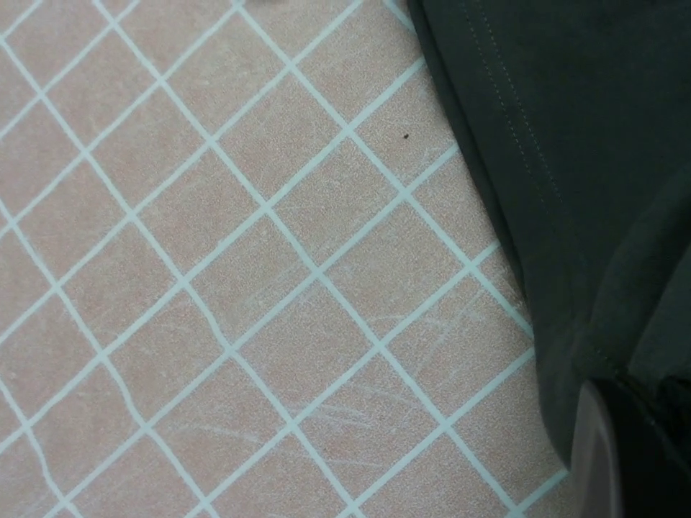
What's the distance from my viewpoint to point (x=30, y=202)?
About 31 centimeters

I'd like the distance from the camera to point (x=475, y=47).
About 26 centimeters

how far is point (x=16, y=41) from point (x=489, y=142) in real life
About 23 centimeters

